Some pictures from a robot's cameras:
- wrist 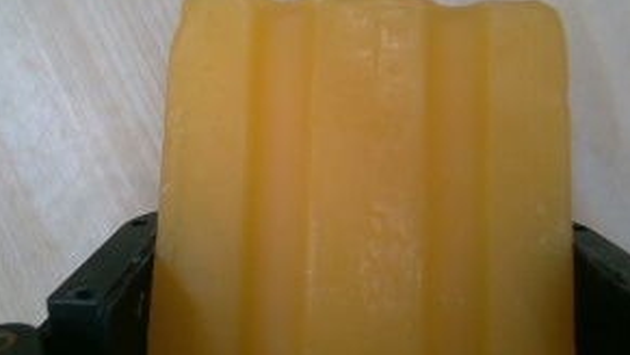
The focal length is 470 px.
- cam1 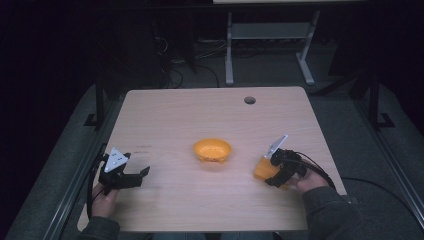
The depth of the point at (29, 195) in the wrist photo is 0.12 m.
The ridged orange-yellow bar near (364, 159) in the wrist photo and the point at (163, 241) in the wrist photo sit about 0.04 m from each other.
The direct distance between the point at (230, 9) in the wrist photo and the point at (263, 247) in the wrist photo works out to 0.04 m.
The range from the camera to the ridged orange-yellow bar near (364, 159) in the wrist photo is 0.08 m.
